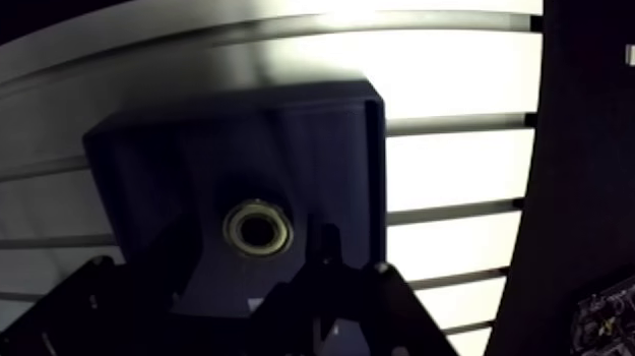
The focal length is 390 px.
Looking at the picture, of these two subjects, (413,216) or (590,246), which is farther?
(590,246)

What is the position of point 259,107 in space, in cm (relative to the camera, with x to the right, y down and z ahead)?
(-2.2, -2.7, 14.7)

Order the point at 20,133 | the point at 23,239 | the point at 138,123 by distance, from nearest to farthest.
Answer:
the point at 138,123, the point at 20,133, the point at 23,239

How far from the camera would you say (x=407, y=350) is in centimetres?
8.9

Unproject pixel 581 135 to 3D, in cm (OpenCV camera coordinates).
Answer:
(96.8, -16.1, 118.5)

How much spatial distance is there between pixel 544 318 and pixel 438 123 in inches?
75.87

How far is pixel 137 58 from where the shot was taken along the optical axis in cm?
16.2

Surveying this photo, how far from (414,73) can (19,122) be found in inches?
8.18

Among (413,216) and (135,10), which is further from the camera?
(413,216)

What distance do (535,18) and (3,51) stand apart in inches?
10.78

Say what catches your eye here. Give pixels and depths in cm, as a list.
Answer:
- bearing [256,227]: 18.4 cm

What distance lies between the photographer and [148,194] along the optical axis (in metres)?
0.178

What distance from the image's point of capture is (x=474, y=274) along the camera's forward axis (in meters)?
0.226

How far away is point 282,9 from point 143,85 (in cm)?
7.2

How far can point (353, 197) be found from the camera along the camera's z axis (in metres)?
0.186

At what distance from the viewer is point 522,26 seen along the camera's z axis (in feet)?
0.533

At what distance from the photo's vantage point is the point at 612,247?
1.443 m

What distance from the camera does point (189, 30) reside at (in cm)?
15.4
